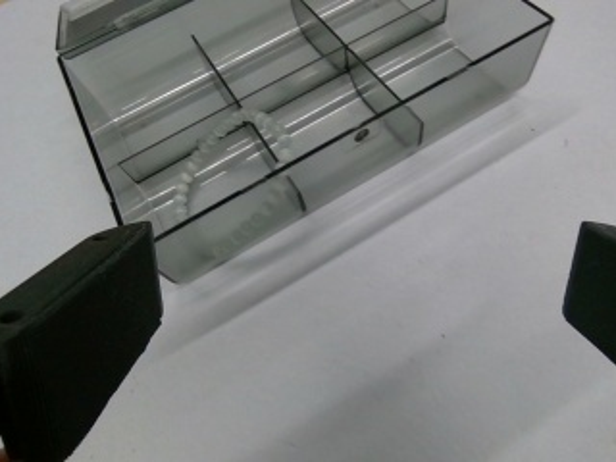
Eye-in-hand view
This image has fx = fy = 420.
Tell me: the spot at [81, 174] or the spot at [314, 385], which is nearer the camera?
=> The spot at [314, 385].
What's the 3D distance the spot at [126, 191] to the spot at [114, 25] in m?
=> 0.089 m.
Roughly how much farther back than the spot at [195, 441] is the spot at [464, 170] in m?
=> 0.031 m.
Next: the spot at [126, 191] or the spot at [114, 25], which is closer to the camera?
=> The spot at [126, 191].
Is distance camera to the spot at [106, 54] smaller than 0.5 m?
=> Yes.
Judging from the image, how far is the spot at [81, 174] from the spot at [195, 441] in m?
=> 0.149 m.
